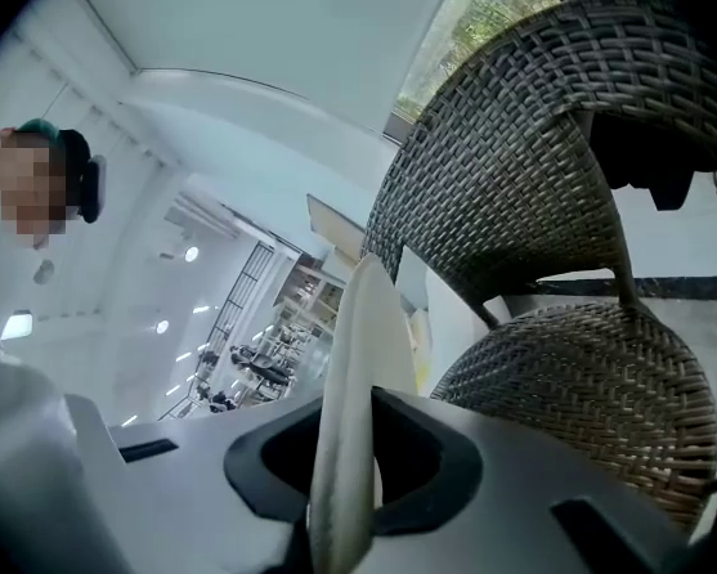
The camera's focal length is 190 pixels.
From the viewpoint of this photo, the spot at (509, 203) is 18.1 cm away.
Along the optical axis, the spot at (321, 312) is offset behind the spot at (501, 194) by 284.9 cm.
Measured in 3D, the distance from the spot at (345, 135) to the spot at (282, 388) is 453.3 cm.
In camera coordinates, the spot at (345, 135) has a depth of 62.2 cm.
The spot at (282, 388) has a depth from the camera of 380.8 cm.
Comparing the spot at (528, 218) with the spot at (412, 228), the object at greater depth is the spot at (412, 228).
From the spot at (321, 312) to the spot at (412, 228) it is 285.5 cm.
